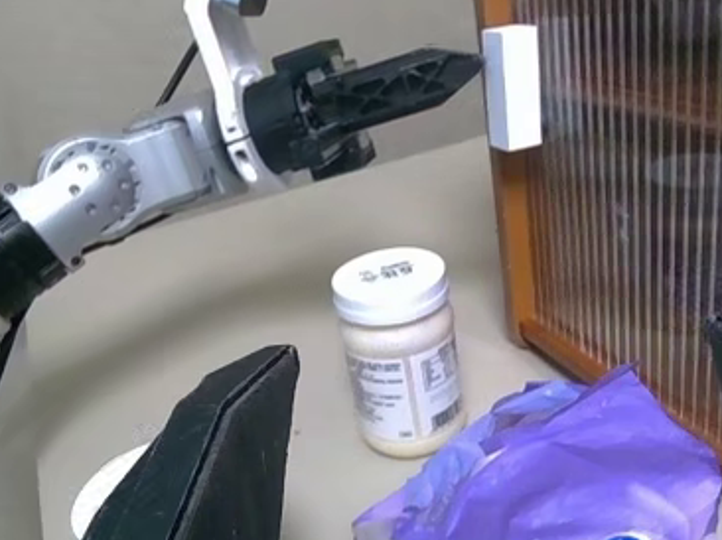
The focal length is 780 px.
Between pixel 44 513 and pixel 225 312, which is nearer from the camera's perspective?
pixel 44 513

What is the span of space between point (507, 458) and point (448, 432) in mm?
113

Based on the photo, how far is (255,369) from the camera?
0.097 m

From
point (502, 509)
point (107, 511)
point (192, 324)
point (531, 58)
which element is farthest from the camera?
point (192, 324)

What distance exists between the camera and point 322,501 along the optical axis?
0.335 metres

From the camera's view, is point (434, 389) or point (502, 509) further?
point (434, 389)

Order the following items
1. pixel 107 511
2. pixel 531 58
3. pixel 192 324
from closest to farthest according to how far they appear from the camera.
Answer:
pixel 107 511 → pixel 531 58 → pixel 192 324

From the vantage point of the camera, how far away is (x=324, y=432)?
1.245 feet

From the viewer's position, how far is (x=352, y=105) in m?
0.380

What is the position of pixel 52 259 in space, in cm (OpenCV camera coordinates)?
(-14.7, -0.5, 37.4)

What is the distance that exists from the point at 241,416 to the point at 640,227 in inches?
10.38

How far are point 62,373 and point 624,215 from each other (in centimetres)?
32.6

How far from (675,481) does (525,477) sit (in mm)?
55

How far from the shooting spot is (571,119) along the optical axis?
1.122ft

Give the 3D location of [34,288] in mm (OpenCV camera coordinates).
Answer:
(-157, 9, 377)

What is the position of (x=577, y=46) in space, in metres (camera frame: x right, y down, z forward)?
(0.092, -0.095, 0.324)

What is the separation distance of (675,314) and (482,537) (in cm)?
13.0

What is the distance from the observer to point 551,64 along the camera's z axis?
34.9 centimetres

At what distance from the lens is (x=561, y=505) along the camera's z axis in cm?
25.1

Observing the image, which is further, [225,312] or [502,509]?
[225,312]

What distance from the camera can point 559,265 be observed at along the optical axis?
391 millimetres

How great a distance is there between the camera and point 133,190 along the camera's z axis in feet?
1.277

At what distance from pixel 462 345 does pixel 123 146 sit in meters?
0.211
